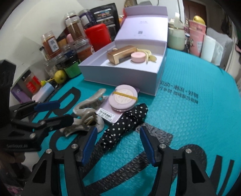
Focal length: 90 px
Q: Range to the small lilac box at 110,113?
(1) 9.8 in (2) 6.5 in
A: (2)
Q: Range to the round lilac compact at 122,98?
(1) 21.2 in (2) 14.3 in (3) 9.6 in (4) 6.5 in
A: (4)
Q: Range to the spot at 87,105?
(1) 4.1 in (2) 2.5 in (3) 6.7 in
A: (3)
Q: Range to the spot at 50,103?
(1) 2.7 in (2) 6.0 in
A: (2)
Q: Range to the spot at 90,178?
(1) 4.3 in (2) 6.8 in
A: (1)
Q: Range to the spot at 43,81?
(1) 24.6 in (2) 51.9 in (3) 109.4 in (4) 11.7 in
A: (4)
